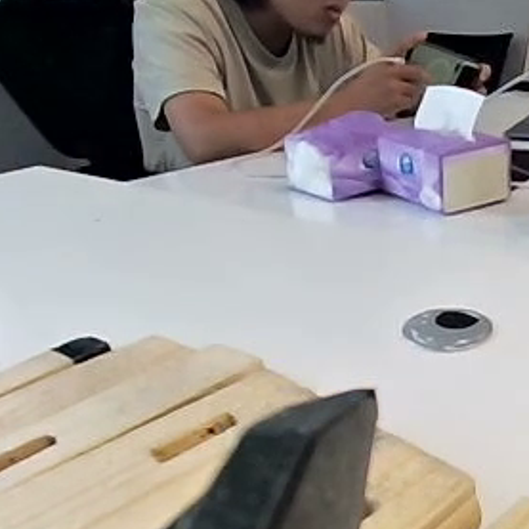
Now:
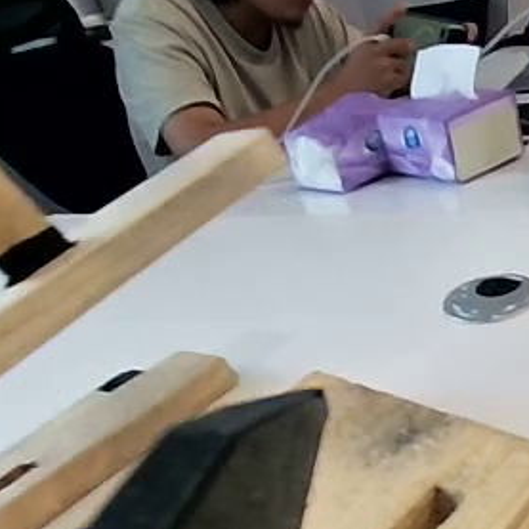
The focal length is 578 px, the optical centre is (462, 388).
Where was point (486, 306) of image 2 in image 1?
[441, 336]
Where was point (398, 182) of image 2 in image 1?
[386, 201]
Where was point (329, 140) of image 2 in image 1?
[328, 150]
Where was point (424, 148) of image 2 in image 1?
[417, 175]
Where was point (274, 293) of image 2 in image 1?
[246, 287]
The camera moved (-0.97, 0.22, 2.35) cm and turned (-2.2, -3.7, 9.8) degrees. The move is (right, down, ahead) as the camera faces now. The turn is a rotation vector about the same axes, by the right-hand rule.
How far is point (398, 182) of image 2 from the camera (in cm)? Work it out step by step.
Same point in image 1: (386, 201)
Lens distortion: small
Without the rotation = (386, 201) rotated by (2.2, 3.7, -9.8) degrees = (390, 191)
Disparity in y = 191 − 182 = 9 px, too small to triangulate
Depth ≈ 61.6 cm
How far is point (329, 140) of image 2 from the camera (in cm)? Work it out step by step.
Same point in image 1: (328, 150)
Lens distortion: small
Without the rotation = (328, 150) rotated by (2.2, 3.7, -9.8) degrees = (325, 151)
Disparity in y = 151 − 140 = 11 px
Pixels from centre = 151 − 388 = -237 px
Depth = (focal length × move down − pixels from centre × move ahead) / disparity = (578 × 0.22 − (-237) × 2.35) / 11 = (127.16 − (-556.95)) / 11 = 684.11 / 11 = 62.2 cm
